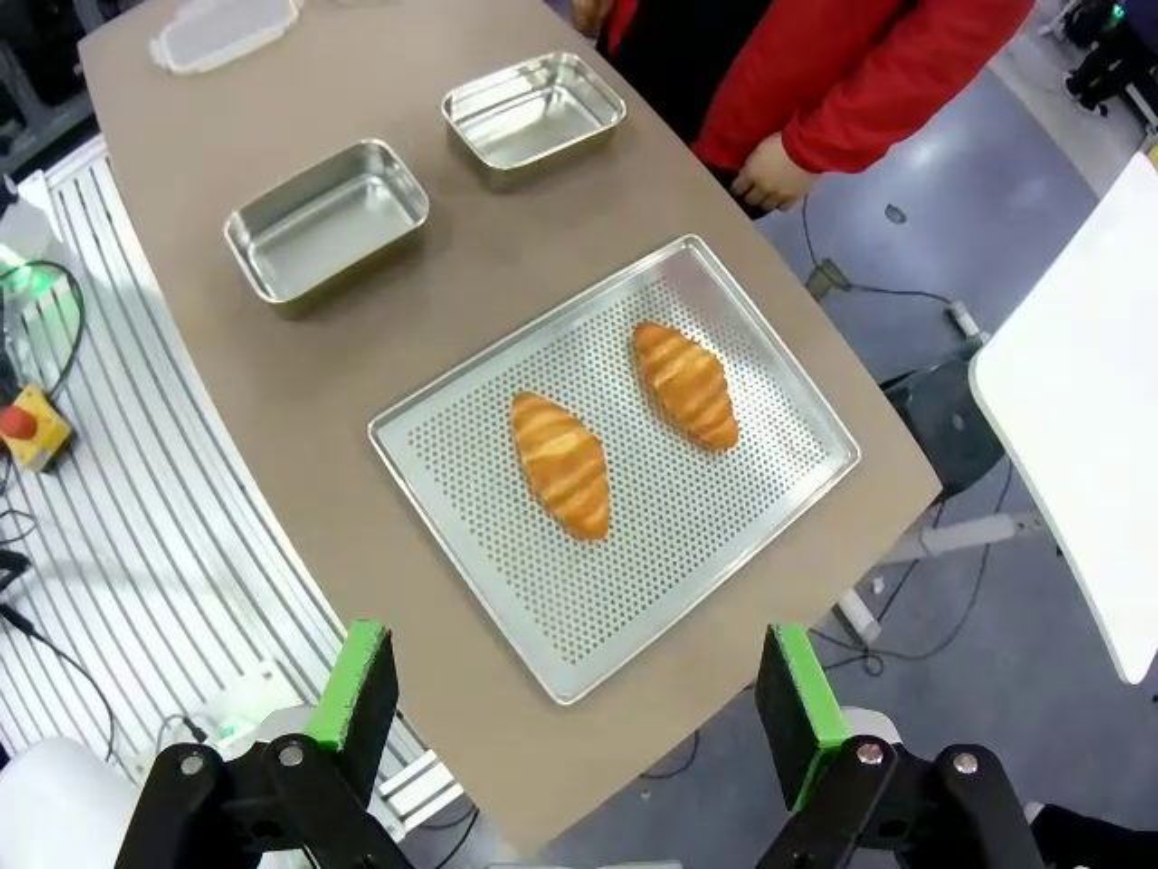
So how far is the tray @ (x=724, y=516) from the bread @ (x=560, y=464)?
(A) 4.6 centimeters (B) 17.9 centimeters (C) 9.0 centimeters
B
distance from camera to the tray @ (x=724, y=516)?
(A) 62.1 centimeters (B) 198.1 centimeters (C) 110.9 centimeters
A
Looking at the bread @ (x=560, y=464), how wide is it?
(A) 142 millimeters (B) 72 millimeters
B
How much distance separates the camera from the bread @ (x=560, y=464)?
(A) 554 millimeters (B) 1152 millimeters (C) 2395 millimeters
A
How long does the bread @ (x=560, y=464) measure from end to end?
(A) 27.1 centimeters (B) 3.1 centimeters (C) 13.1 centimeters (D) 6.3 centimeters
C
